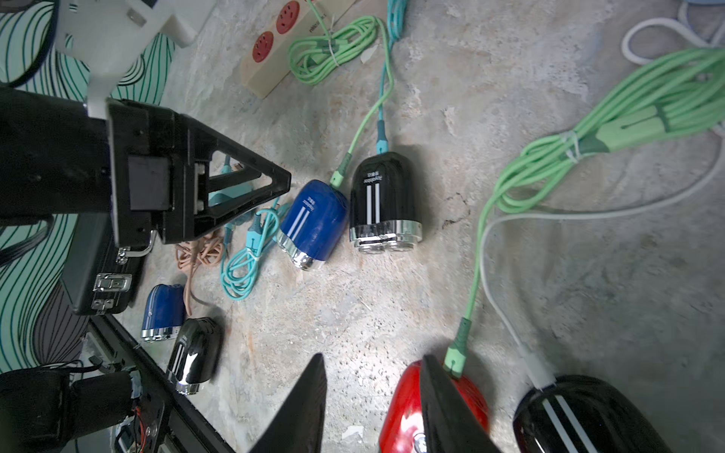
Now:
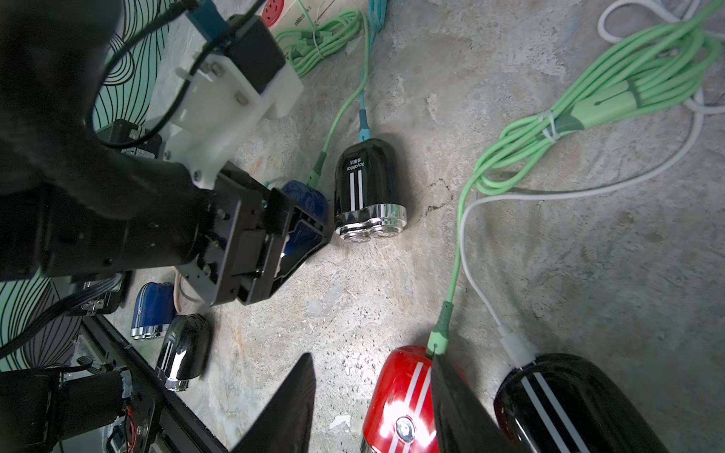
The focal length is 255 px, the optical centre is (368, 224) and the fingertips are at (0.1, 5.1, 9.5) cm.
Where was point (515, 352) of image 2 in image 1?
[535, 372]
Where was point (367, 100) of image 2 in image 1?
[384, 110]
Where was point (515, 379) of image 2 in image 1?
[536, 400]
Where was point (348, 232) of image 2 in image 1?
[362, 245]
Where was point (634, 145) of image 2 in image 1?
[658, 168]
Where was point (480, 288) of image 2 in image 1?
[498, 305]
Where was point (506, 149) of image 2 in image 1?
[529, 168]
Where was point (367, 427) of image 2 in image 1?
[383, 439]
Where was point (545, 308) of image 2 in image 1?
[565, 328]
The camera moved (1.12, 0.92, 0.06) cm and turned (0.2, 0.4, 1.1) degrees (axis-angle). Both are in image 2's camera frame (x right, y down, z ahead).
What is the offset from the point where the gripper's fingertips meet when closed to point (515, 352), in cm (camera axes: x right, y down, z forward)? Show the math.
Match in image 1: (535, 372)
Lens distortion: small
Corrected for the turn = (535, 372) rotated by (-0.2, -0.4, -1.1) degrees = (536, 369)
Disparity in x = 536 - 515 = 21 px
Pixels from centre = 536 - 368 = 168 px
Depth = (focal length · move right - pixels from centre · move ahead) / disparity = (255 · 1.12 - 168 · 0.06) / 21 = (285.6 - 10.08) / 21 = 275.52 / 21 = 13.1 cm
Right of the camera ≈ 7.6 cm
Down from the camera ≈ 6.2 cm
Offset = (right, down, depth) - fingertips = (7.6, 6.2, 13.1) - (0.1, 5.1, 9.5) = (7.5, 1.1, 3.6) cm
Would the fingertips close on that exact spot? no
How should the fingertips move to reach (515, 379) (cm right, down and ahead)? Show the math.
Match in image 1: (536, 400)
Lens distortion: small
Corrected for the turn = (536, 400) rotated by (-0.2, -0.4, -1.1) degrees = (537, 397)
Disparity in x = 537 - 515 = 22 px
Pixels from centre = 537 - 368 = 169 px
Depth = (focal length · move right - pixels from centre · move ahead) / disparity = (255 · 1.12 - 169 · 0.06) / 22 = (285.6 - 10.14) / 22 = 275.46 / 22 = 12.5 cm
Right of the camera ≈ 7.2 cm
Down from the camera ≈ 7.1 cm
Offset = (right, down, depth) - fingertips = (7.2, 7.1, 12.5) - (0.1, 5.1, 9.5) = (7.1, 2.0, 3.0) cm
Would the fingertips close on that exact spot? no
